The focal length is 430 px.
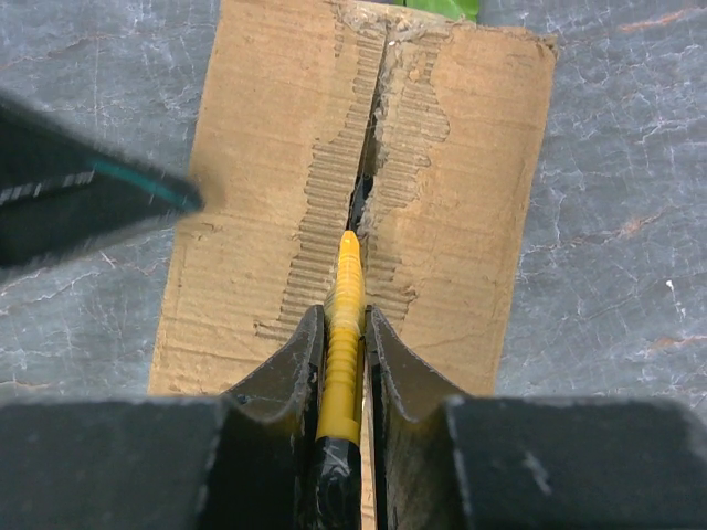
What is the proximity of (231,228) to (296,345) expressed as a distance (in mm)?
95

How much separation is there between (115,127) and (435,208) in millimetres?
319

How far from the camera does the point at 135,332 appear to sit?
14.47 inches

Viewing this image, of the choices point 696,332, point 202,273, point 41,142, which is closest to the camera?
point 41,142

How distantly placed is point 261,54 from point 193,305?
4.45 inches

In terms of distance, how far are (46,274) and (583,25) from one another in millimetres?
508

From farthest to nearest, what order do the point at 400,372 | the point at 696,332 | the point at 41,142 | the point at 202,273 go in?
the point at 696,332, the point at 202,273, the point at 41,142, the point at 400,372

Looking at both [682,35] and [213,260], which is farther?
[682,35]

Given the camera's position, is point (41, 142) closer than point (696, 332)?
Yes

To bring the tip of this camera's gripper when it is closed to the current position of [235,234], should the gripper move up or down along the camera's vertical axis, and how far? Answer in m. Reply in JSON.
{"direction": "up", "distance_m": 0.032}

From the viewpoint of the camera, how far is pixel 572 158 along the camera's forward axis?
1.180 ft

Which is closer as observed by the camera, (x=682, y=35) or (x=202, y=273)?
(x=202, y=273)

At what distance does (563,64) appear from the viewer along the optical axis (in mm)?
362

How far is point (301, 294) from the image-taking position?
18.9 centimetres

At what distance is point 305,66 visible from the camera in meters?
0.187

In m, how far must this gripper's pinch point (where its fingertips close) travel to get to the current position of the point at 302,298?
0.044

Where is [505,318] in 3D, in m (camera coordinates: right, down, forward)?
(0.067, 0.023, 0.188)

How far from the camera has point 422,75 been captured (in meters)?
0.187

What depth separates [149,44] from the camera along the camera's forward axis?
0.374 m

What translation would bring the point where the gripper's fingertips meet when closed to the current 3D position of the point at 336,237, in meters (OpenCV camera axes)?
(-0.004, -0.030, 0.040)

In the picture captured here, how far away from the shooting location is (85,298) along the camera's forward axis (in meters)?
0.370

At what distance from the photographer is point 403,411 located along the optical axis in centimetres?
6.6

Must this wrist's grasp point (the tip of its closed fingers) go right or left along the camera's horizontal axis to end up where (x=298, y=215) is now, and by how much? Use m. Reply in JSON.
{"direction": "left", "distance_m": 0.021}

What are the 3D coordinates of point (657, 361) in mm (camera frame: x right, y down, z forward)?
(253, 79, 353)

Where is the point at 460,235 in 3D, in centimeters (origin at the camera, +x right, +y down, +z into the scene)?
(4.7, -1.3, 18.9)

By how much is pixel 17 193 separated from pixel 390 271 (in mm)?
138

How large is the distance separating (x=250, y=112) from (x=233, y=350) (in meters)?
0.104
